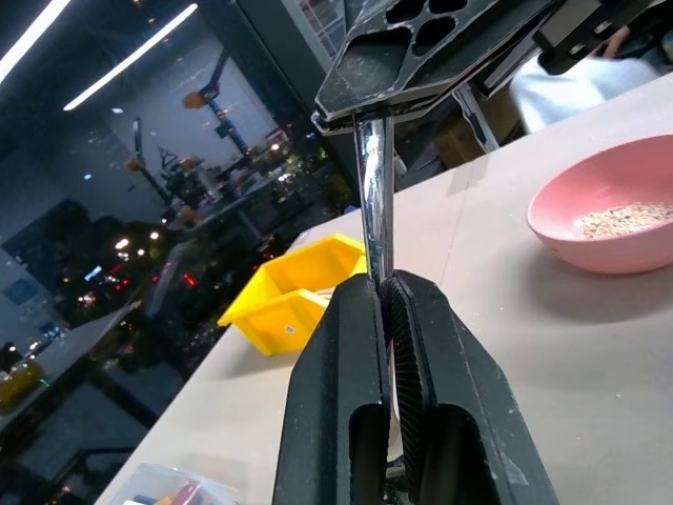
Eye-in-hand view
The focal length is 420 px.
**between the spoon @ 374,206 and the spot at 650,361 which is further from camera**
The spot at 650,361.

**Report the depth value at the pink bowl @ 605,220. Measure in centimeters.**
Approximately 32.6 cm.

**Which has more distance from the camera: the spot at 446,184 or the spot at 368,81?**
The spot at 446,184.

